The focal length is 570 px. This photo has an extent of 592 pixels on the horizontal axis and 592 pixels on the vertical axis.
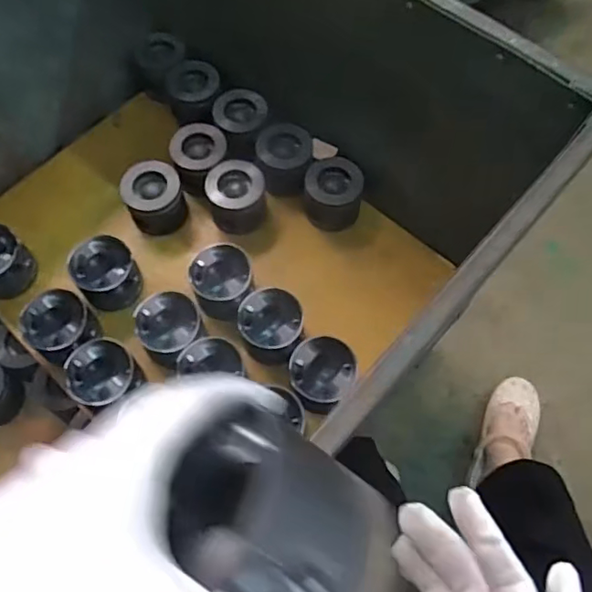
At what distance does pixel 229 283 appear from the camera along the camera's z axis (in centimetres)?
81.8

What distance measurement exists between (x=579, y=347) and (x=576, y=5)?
0.921 m

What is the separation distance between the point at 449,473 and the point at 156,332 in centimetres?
59.3

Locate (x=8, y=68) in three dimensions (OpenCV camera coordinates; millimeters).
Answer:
(-413, -327, 820)

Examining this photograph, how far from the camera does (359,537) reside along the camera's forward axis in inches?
8.71

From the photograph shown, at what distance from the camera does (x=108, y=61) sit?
0.968 meters

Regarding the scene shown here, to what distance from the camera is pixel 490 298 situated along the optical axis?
1.158 meters

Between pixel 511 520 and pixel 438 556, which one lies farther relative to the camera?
pixel 511 520

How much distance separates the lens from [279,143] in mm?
899

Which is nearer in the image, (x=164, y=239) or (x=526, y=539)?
(x=526, y=539)

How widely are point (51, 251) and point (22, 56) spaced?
30.0cm

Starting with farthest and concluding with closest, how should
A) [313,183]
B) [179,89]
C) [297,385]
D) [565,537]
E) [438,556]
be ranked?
[179,89], [313,183], [297,385], [565,537], [438,556]

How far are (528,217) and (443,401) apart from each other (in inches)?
26.37

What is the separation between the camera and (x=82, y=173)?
3.230 ft

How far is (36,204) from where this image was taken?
95.5 cm

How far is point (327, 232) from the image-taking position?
0.898 m

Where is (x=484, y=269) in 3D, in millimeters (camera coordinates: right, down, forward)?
(155, -22, 468)

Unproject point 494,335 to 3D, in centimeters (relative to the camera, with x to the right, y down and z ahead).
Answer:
(40.2, 8.0, 115.4)

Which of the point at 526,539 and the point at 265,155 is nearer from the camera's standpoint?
the point at 526,539

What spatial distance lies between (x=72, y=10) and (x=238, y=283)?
48.5cm

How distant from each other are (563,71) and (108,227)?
2.166 ft

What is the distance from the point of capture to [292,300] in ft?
2.624

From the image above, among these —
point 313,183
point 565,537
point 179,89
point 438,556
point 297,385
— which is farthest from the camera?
point 179,89
